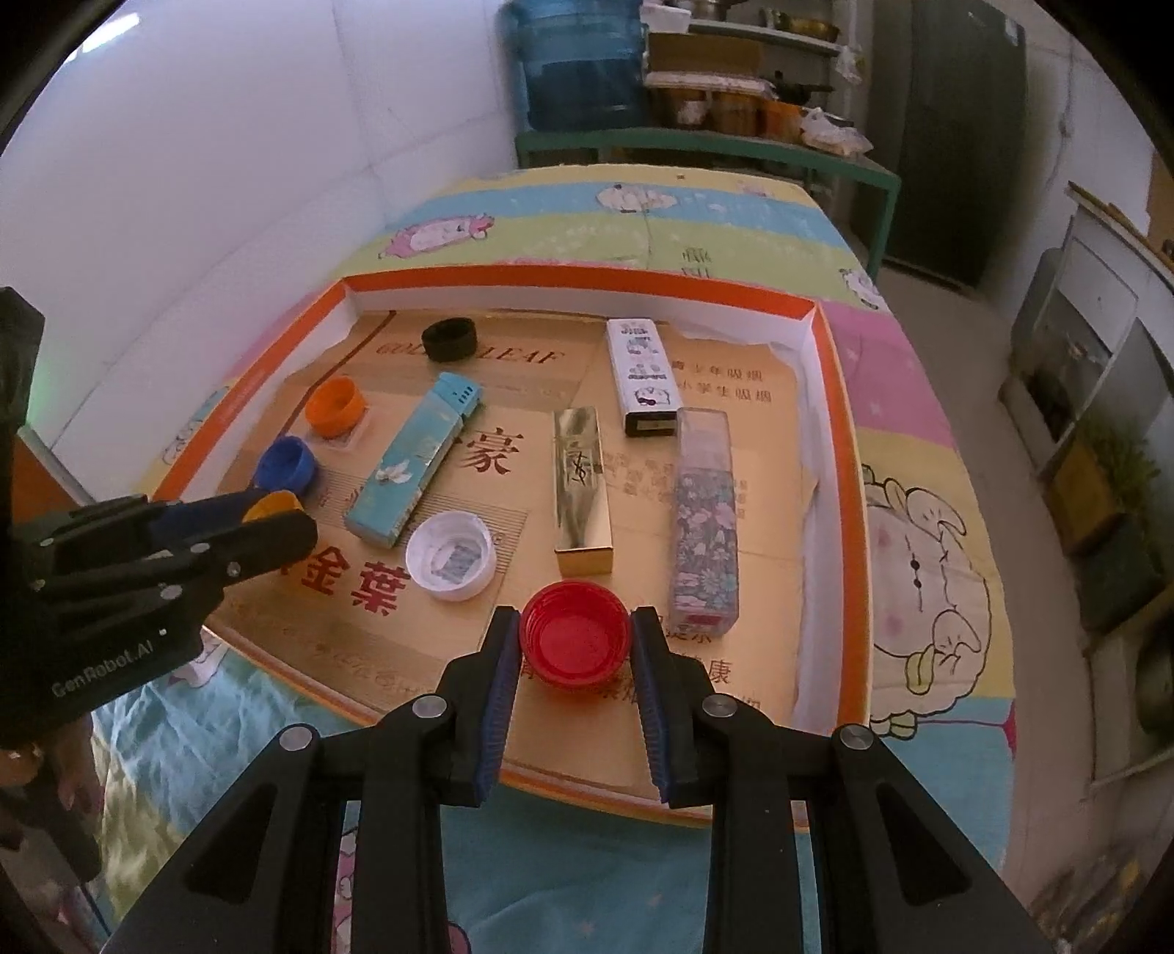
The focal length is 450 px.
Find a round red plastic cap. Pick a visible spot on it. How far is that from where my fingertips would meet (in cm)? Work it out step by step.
Where the fingertips would meet: at (583, 626), depth ≈ 12.9 cm
Round red plastic cap: at (577, 630), depth ≈ 12.5 cm
Ahead = object depth − fingertip depth = 12.5 − 12.9 = -0.4 cm
Right of the fingertips ≈ -0.2 cm
Down from the fingertips ≈ 0.0 cm
Distance = √(ahead² + right² + down²) = √((-0.4)² + (-0.2)² + 0.0²) = 0.4 cm
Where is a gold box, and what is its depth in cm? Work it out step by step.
Pixel: (580, 488)
Edges: (554, 493), (606, 489)
Span in pixels = √((606 − 554)² + (493 − 489)²) = 52 px
Actual span ≈ 1.7 cm
Distance from the camera = focal length × actual span ÷ span in pixels = 450 × 1.7 ÷ 52 = 14.7 cm
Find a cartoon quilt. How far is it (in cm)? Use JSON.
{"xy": [540, 875], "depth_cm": 9.6}
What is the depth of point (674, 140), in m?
0.670
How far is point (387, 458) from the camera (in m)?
0.171
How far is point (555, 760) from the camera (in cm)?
11.8
